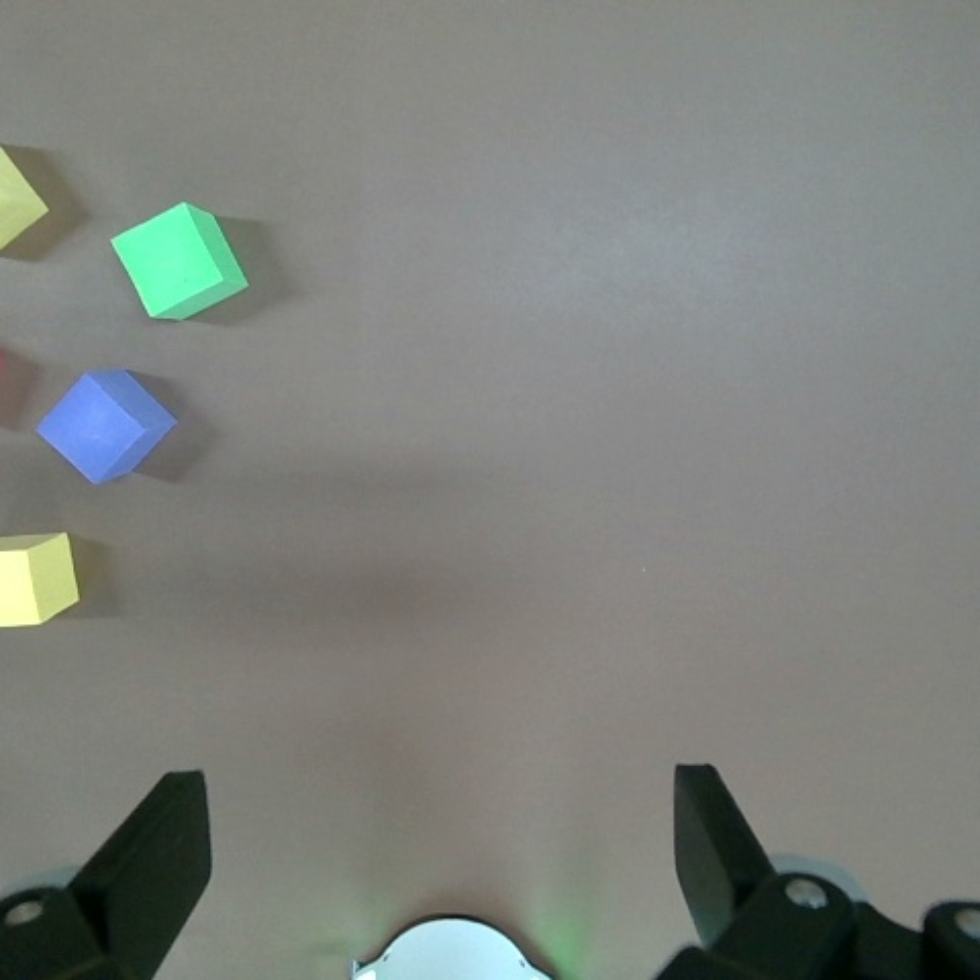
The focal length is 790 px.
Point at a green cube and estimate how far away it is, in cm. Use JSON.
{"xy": [178, 260], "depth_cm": 55.8}
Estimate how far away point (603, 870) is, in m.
0.711
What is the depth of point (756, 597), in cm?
66.0
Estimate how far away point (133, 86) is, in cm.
59.1
